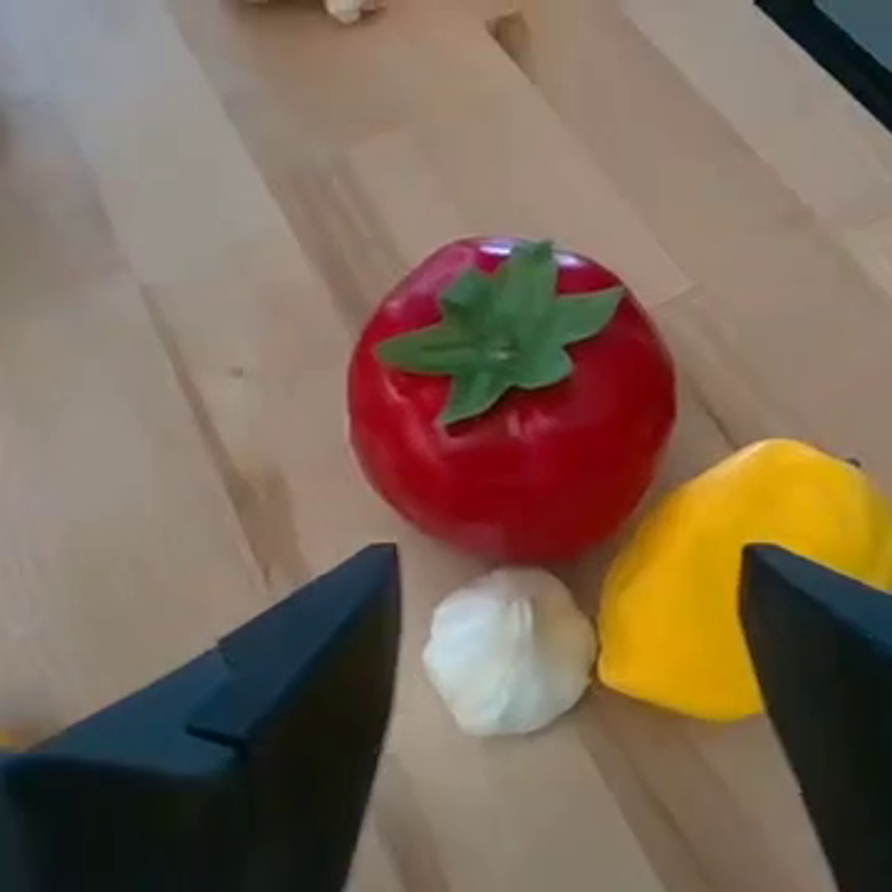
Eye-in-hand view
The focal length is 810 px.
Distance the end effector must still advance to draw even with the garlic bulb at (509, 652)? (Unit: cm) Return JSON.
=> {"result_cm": 4.3}
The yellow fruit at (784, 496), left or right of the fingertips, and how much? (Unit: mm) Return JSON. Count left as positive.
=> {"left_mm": -44}
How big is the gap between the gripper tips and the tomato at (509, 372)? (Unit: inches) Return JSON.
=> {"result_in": 1.9}
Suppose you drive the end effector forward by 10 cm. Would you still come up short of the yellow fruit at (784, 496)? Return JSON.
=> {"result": false}
